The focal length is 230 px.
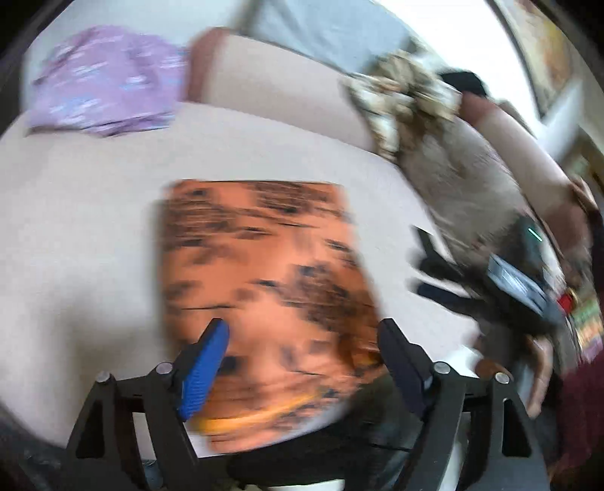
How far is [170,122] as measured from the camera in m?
0.377

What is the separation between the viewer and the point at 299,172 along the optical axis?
1.571 ft

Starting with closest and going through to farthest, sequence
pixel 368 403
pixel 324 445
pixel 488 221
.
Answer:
1. pixel 324 445
2. pixel 368 403
3. pixel 488 221

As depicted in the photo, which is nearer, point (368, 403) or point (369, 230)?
point (368, 403)

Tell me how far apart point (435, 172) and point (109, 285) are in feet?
3.061

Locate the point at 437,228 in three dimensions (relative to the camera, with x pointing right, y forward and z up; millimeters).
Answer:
(459, 685, 105)

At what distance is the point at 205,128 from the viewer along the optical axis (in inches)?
16.40

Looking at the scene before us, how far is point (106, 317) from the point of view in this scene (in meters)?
0.176

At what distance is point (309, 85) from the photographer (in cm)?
54.7

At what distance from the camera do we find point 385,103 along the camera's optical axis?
0.642 metres

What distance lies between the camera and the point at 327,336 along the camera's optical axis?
214 mm

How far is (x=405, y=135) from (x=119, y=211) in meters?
0.903

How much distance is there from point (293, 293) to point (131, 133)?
0.428 m

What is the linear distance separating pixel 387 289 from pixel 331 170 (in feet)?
1.066

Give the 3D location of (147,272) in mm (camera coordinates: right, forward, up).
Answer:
(-176, 223, -15)

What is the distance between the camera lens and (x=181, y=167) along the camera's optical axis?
328 mm

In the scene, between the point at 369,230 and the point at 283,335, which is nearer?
the point at 283,335
